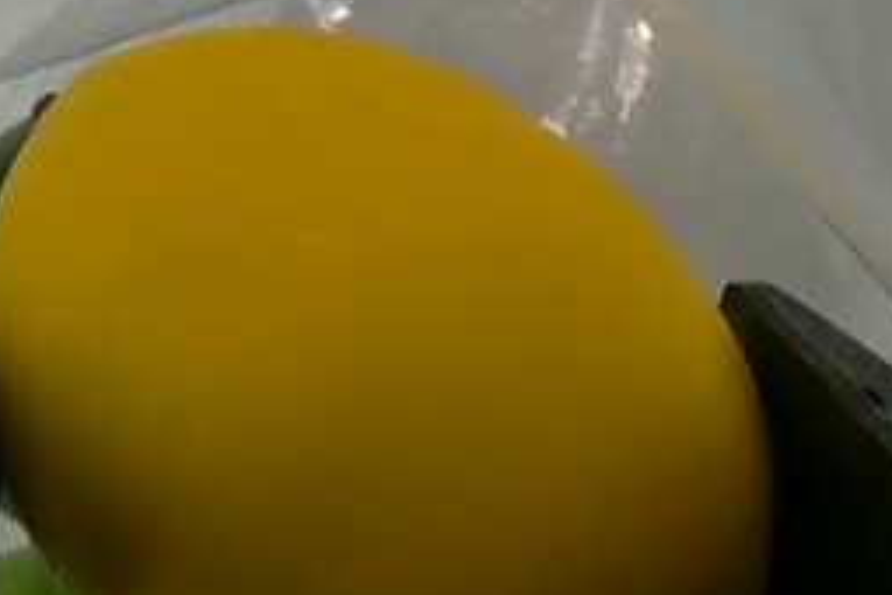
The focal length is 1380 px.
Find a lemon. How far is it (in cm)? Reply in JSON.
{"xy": [383, 442], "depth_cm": 10.5}
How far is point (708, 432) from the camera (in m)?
0.113
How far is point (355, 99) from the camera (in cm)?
12.2
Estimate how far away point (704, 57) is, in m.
0.232
